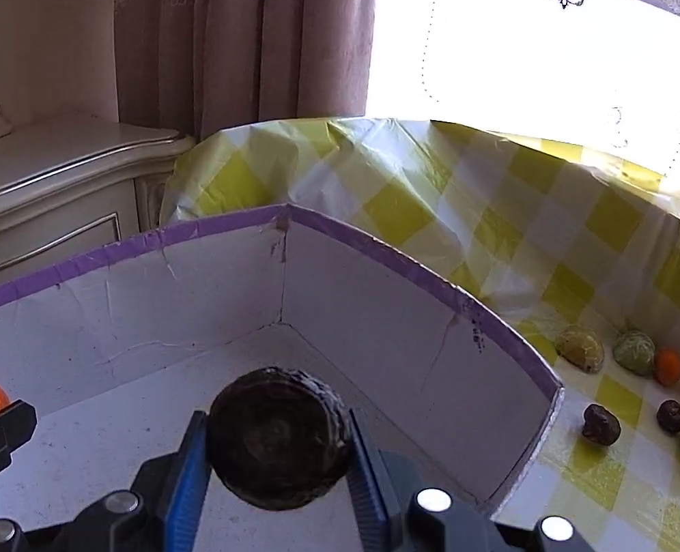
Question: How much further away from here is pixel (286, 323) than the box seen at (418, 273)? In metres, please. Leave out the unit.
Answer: 0.111

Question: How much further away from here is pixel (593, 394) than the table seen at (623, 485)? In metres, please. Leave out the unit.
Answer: 0.093

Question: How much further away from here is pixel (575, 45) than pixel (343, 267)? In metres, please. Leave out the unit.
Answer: 0.119

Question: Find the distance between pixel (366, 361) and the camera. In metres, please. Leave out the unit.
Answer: 0.314

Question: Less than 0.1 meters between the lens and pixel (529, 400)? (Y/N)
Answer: N

